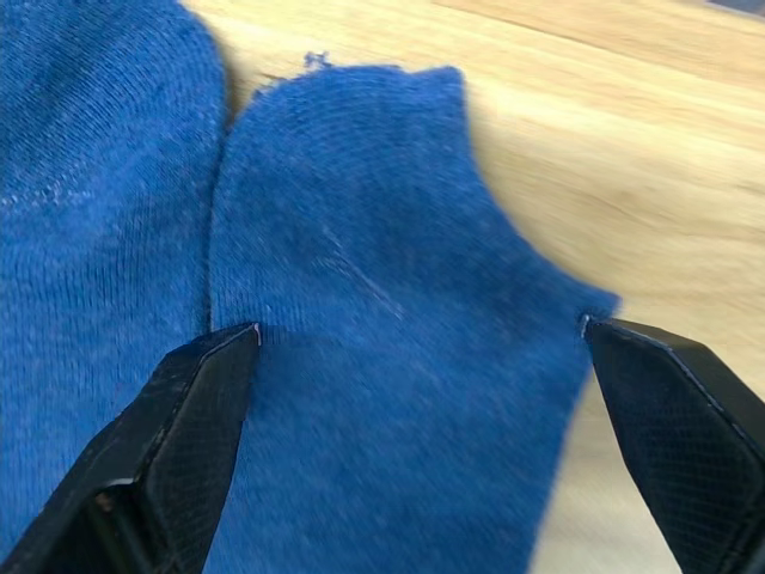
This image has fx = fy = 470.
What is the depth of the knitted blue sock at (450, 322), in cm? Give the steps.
Actual size ≈ 8.1 cm
Edge pixels: (213, 319), (580, 324)
Size in pixels = √((580 − 213)² + (324 − 319)²) = 367 px
Distance = focal length × actual size ÷ size in pixels = 470 × 8.1 ÷ 367 = 10.4 cm
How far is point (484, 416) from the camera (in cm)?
10.4
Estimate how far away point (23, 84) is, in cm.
9.1
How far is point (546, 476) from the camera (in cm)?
10.8
